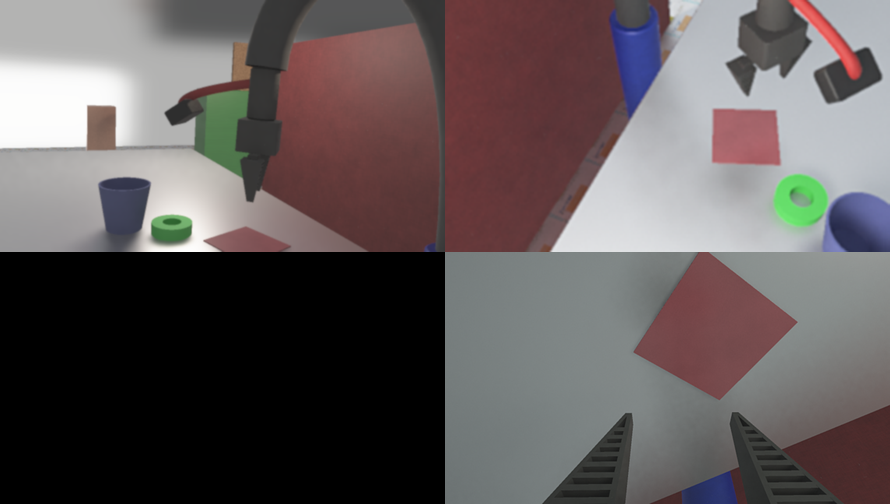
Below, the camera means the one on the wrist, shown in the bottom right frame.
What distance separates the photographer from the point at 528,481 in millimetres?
332

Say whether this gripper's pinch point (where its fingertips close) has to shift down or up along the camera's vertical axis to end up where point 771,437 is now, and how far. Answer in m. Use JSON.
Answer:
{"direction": "down", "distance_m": 0.045}

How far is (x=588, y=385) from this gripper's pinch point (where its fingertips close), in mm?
131

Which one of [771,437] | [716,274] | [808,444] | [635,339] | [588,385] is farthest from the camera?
[808,444]

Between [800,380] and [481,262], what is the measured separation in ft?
0.93

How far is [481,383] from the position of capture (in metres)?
0.24

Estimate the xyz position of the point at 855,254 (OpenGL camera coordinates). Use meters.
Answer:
(0.135, 0.089, -0.177)

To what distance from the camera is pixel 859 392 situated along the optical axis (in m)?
0.25

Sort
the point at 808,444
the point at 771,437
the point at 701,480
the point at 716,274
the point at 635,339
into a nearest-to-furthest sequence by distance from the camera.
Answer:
the point at 716,274
the point at 635,339
the point at 771,437
the point at 701,480
the point at 808,444

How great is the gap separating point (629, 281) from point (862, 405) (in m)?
0.26

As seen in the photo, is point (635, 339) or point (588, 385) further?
point (588, 385)

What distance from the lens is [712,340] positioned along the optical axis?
0.699 feet

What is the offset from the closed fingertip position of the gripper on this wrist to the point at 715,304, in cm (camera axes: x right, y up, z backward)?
(2.9, 8.2, -5.0)

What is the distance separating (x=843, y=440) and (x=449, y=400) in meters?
0.72

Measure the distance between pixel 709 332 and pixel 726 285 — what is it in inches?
1.53

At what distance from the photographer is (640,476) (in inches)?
12.85

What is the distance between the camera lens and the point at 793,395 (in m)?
0.25

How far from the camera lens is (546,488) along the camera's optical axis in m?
0.34

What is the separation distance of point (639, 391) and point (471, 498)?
1.050 ft

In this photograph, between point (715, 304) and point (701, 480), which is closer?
point (715, 304)

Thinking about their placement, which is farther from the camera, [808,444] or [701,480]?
[808,444]

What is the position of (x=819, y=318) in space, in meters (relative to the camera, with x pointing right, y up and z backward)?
(0.126, 0.049, -0.204)

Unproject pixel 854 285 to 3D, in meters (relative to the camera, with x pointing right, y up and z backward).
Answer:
(0.143, 0.071, -0.189)

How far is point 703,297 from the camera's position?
19.2 centimetres

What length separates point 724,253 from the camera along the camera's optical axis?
17.7 centimetres

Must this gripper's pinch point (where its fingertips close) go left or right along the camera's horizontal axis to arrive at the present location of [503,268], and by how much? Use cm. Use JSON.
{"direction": "left", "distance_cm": 13.0}

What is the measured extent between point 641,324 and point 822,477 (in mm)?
574
